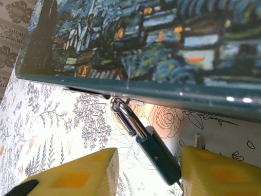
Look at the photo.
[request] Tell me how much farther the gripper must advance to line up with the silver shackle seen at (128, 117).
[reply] 0.7 centimeters
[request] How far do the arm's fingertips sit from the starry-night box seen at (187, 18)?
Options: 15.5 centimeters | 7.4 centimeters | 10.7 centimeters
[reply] 7.4 centimeters
